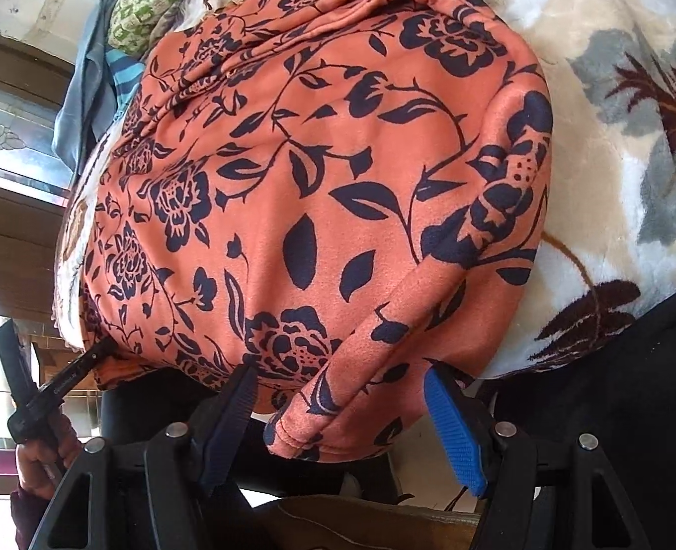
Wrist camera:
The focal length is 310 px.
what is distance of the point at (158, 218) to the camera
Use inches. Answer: 8.1 inches
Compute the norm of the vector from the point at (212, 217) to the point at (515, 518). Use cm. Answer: 19.4 centimetres
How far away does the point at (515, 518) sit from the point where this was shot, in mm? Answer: 39 millimetres
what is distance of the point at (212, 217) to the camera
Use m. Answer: 0.173 metres
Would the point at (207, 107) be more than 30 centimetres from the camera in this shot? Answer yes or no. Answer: no
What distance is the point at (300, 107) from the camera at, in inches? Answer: 6.2 inches
